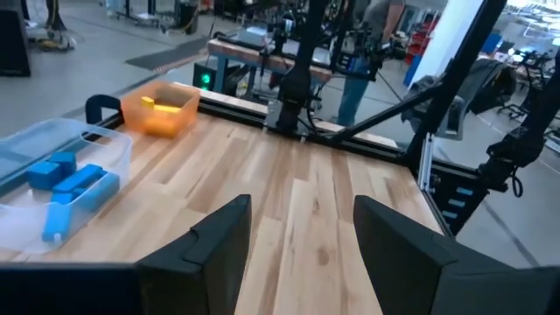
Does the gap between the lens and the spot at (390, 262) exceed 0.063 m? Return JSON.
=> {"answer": true}
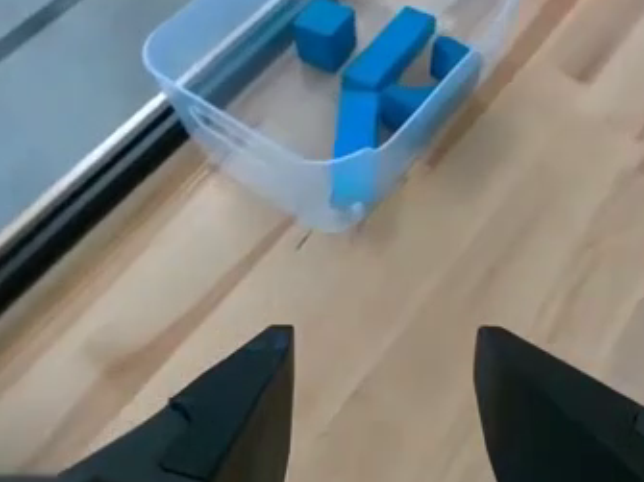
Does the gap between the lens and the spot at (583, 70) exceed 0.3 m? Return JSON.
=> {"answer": true}
